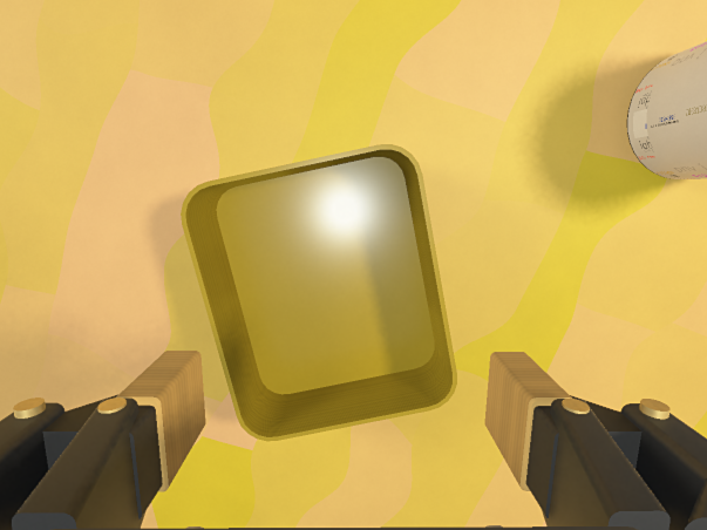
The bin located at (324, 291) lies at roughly 25.9 centimetres from the camera.
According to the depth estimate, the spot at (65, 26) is 23.1 centimetres from the camera.
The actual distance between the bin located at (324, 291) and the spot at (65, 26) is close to 21.5 centimetres.
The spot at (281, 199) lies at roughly 24.8 centimetres from the camera.
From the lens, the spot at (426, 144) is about 24.6 centimetres away.
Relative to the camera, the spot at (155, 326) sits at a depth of 26.5 centimetres.
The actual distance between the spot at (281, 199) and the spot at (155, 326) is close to 11.9 centimetres.
